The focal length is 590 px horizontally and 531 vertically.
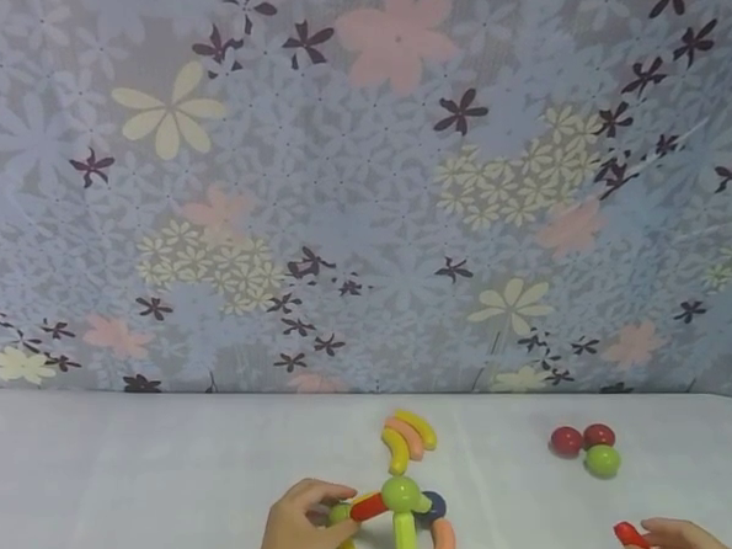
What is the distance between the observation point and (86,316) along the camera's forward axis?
660mm

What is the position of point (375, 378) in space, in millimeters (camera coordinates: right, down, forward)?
(12, 148, 755)

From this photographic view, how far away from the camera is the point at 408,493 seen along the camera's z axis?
1.710 feet

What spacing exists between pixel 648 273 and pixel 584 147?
220mm

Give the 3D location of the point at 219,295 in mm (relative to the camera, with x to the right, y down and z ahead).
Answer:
(-159, 25, 637)

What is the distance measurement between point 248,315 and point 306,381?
15.1 cm

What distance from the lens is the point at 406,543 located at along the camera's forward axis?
20.50 inches

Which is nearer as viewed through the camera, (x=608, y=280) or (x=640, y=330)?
(x=608, y=280)

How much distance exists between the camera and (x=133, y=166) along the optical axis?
1.732 ft

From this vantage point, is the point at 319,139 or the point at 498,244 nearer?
the point at 319,139

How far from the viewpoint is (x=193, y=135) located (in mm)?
513

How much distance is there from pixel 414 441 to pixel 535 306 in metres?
0.220

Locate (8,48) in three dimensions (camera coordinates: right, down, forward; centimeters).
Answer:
(-27.4, -19.2, 45.2)

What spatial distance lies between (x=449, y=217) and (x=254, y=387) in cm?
36.5

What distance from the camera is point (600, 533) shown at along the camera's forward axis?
0.592 m

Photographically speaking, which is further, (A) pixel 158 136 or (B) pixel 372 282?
(B) pixel 372 282

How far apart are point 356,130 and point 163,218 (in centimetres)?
21.1

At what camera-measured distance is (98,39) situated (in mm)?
459

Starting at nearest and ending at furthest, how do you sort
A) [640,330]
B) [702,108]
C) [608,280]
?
[702,108], [608,280], [640,330]

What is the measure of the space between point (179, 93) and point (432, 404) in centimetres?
50.8

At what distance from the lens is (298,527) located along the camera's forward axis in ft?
1.679

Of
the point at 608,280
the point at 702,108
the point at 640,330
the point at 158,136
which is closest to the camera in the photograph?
the point at 158,136

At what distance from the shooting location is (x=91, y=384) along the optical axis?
0.751m
